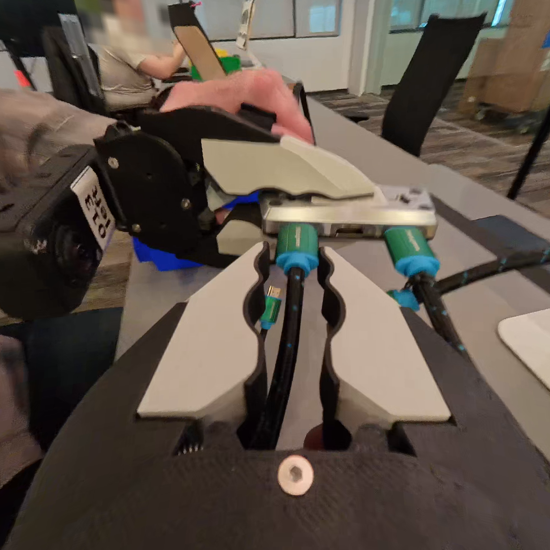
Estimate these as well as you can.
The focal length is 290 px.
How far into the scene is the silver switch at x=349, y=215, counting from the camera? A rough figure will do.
about 15 cm

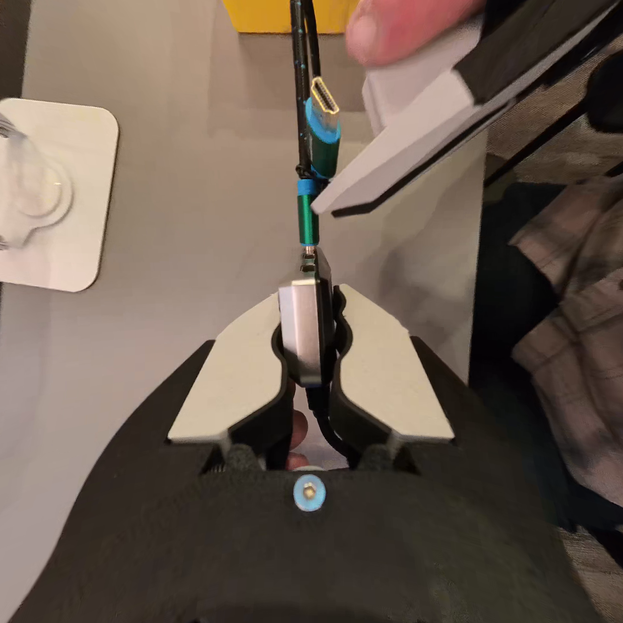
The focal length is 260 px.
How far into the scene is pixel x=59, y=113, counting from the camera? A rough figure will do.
about 32 cm

